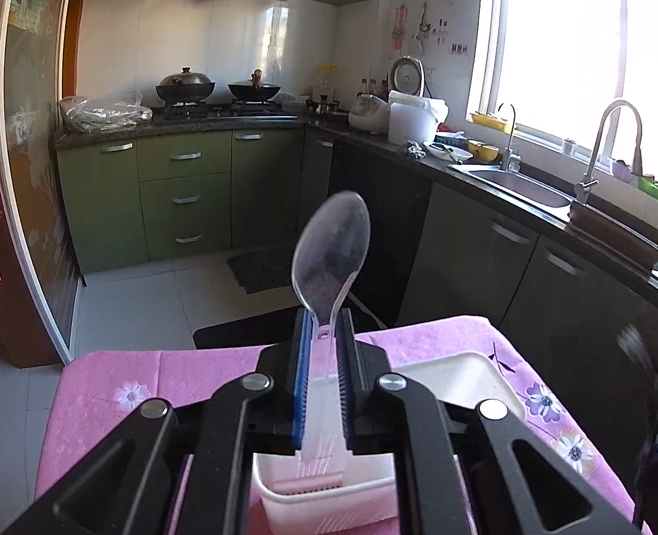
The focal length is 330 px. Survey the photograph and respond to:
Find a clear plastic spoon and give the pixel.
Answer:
(331, 252)

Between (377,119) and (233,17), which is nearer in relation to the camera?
(377,119)

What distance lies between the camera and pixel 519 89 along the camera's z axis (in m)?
1.201

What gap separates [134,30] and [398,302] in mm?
2014

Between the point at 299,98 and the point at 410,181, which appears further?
the point at 299,98

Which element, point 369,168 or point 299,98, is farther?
point 299,98

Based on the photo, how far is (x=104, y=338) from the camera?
1157mm

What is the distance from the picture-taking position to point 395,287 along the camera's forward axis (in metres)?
1.284

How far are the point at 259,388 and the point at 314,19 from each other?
2403 millimetres

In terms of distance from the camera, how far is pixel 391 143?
4.066ft

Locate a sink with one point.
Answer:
[526,189]

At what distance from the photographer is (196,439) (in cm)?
7.0

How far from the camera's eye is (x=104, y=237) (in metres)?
1.339

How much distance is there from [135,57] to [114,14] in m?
0.332

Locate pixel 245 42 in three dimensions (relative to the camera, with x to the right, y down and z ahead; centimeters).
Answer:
(-51.9, -139.3, 162.1)

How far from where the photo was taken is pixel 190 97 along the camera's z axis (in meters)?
1.379

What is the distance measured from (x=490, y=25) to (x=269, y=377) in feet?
5.974

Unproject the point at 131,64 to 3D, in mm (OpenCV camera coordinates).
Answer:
(-1130, -1129, 1326)

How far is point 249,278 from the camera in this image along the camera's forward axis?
1.683m

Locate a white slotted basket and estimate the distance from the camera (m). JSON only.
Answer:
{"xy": [325, 502], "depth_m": 0.113}
